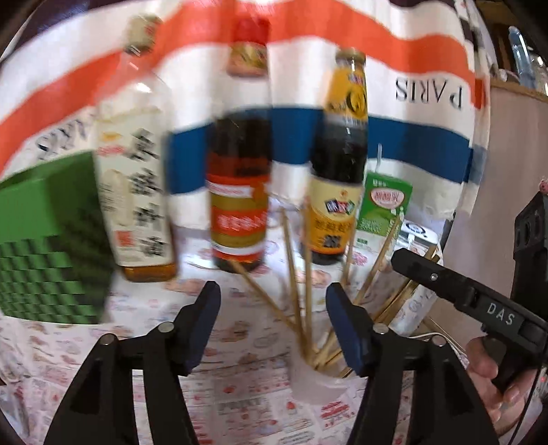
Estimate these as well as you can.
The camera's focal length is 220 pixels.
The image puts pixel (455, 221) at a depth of 0.295 m.
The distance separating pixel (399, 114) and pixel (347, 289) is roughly 0.255 m.
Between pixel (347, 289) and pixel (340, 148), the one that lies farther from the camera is pixel (347, 289).
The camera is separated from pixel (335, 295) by 0.099 m.
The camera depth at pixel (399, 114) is 0.243 m.
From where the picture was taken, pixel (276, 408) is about 0.191 m away.
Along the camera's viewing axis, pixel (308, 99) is 0.187 m out.
